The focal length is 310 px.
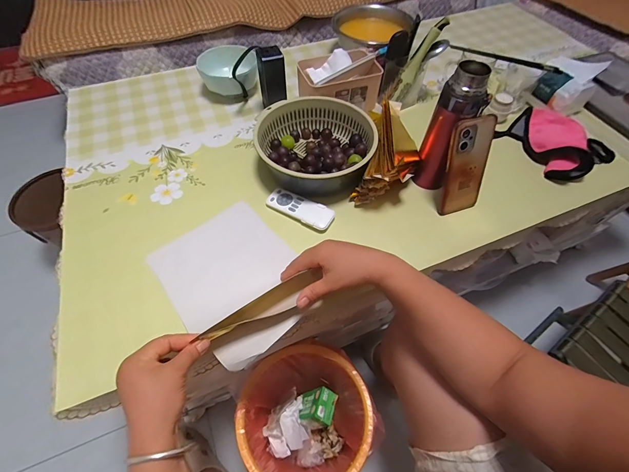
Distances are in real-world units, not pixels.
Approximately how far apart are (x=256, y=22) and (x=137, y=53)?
0.47m

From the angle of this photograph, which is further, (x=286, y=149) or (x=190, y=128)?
(x=190, y=128)

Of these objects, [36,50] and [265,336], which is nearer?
[265,336]

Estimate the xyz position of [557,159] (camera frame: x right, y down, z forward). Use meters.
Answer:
(0.469, -0.148, 0.592)

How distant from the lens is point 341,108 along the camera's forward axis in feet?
2.05

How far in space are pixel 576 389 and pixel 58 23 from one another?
169.4cm

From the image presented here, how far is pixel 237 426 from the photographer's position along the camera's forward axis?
56.6 cm

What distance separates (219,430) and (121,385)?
56.6 cm

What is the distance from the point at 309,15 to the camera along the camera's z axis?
1247 mm

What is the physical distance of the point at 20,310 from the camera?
45.93 inches

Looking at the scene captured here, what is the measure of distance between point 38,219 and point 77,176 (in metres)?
0.44

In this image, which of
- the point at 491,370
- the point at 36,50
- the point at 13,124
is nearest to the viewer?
the point at 491,370

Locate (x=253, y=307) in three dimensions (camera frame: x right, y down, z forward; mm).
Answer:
(-86, 101, 432)

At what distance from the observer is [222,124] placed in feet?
2.32

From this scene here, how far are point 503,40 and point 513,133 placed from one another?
1.547 feet

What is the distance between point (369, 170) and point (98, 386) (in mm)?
502

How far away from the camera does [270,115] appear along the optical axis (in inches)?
23.98

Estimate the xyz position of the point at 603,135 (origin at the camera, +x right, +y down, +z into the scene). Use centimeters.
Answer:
(61.3, -21.4, 65.1)

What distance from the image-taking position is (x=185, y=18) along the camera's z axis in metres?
1.16

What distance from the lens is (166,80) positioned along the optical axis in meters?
0.80

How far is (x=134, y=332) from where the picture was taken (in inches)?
17.59

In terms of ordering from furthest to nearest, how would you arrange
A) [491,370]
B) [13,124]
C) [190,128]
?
[13,124], [190,128], [491,370]

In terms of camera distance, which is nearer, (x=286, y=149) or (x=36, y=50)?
(x=286, y=149)
